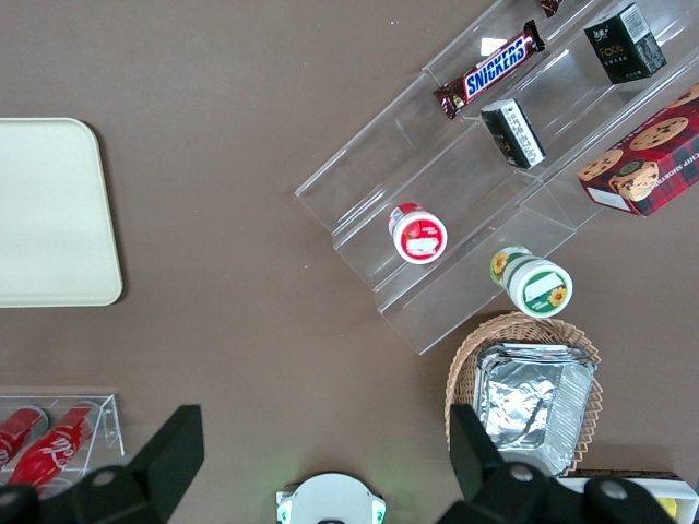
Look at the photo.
Give an estimate of the distance between the spot at pixel <600, 255> and the spot at pixel <338, 204>. (in centimetres) Just the number.
38.9
depth check: the spot at pixel <163, 142> vs the spot at pixel <368, 389>, which is farther
spot at pixel <368, 389>
For this image, determine the depth of the spot at pixel <292, 463>. (in centimetres) Just the number.
72.7
Of the spot at pixel <338, 204> and the spot at pixel <371, 438>, which has the smaller depth?
spot at pixel <338, 204>
What's the camera's distance to the spot at pixel <600, 255>? (in centimetres) Just the number.
63.6
